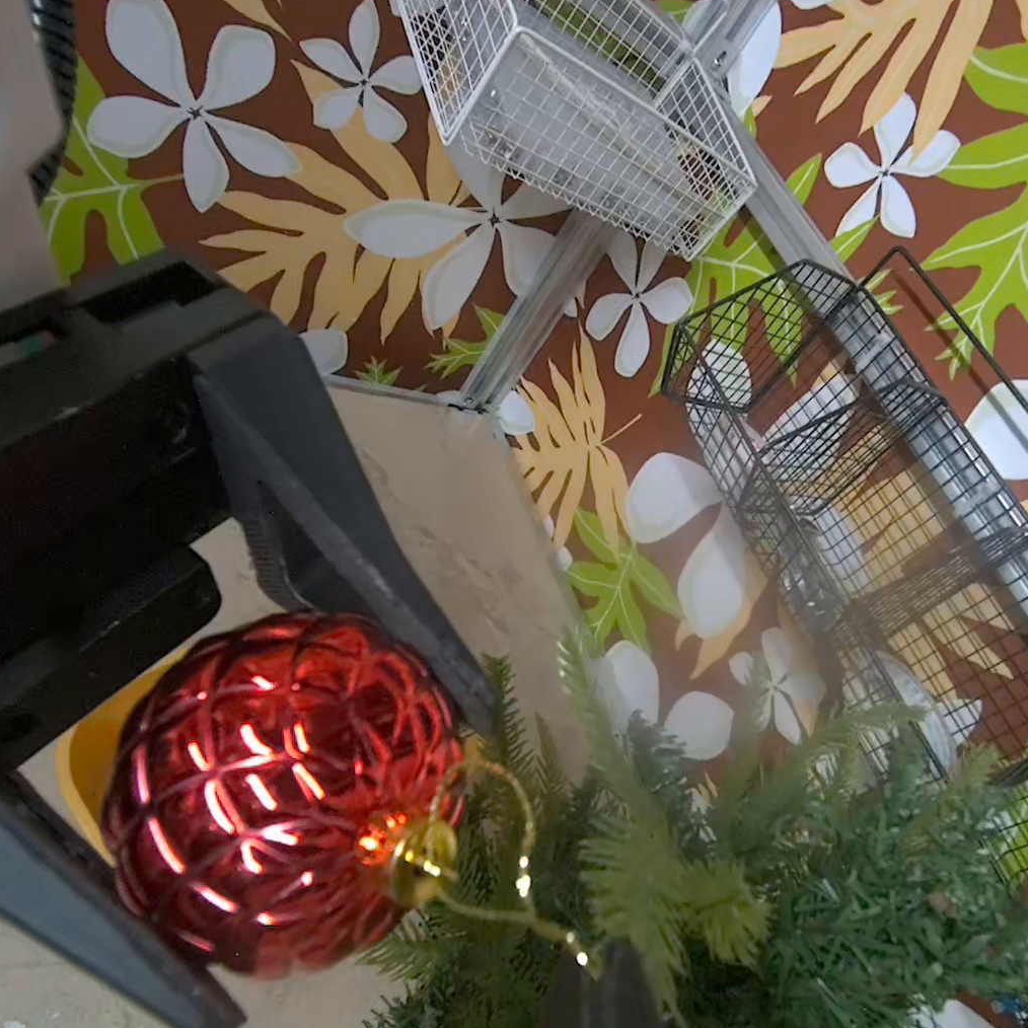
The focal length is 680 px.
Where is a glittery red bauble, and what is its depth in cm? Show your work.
Pixel: (290, 747)
Edges: (123, 728), (400, 833)
Span in the image = sqrt((400 - 123)**2 + (833 - 728)**2) = 296 px
Actual span ~ 4.3 cm
Distance from the camera = focal length * actual span / span in the image = 680 * 4.3 / 296 = 9.9 cm
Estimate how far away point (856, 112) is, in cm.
55.2
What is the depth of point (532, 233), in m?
0.738
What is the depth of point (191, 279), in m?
0.132
